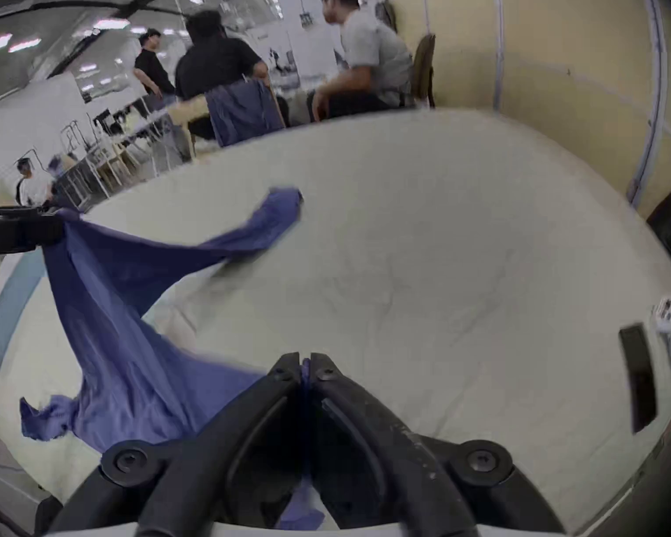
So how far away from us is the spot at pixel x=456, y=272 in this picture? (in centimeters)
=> 32.8 centimetres
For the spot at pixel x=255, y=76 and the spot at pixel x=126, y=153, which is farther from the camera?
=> The spot at pixel x=126, y=153
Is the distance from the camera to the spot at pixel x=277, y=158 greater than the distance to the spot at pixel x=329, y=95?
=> No
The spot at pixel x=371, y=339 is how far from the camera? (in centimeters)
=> 29.0 centimetres
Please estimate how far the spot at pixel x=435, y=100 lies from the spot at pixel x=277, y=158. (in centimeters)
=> 194.0 centimetres
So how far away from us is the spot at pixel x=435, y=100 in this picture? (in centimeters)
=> 178.9 centimetres
